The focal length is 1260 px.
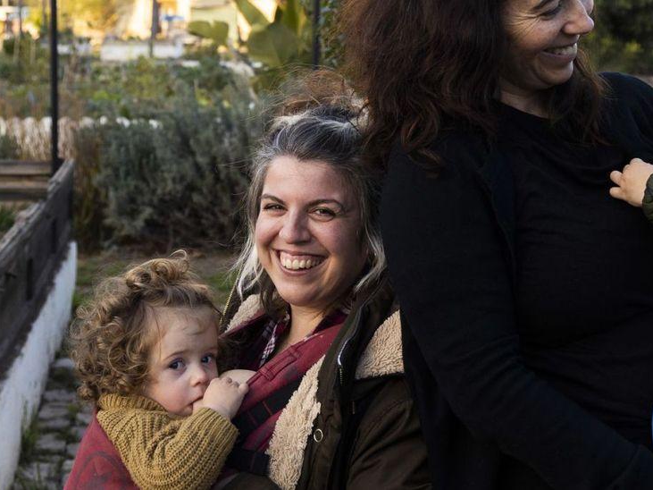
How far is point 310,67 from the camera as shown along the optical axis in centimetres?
375

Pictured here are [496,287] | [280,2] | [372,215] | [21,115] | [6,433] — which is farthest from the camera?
[21,115]

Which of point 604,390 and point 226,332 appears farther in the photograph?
point 226,332

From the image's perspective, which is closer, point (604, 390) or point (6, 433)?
point (604, 390)

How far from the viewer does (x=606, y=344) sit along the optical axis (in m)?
2.23

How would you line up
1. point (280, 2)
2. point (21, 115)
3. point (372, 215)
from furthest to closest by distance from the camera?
point (21, 115)
point (280, 2)
point (372, 215)

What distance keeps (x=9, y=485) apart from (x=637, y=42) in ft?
51.1

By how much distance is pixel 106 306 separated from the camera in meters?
2.78

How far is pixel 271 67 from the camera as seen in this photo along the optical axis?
9338 mm

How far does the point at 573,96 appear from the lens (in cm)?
231

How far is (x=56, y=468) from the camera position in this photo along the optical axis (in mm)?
5633

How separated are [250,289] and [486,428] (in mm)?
1068

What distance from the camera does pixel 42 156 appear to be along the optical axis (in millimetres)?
10359

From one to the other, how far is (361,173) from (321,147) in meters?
0.10

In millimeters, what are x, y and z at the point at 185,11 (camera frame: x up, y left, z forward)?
(7529, 4536, 40871)

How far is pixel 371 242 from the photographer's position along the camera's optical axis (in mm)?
2650

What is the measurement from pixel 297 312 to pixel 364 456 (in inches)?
21.5

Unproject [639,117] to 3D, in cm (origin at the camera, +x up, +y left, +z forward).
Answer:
(26, -63, 249)

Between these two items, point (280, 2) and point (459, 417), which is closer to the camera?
point (459, 417)

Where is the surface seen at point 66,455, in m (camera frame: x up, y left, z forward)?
(-0.97, 1.19, 5.86)

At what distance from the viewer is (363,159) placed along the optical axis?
2354mm

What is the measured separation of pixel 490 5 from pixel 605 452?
0.79 m

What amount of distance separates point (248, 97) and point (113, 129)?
1.22 m
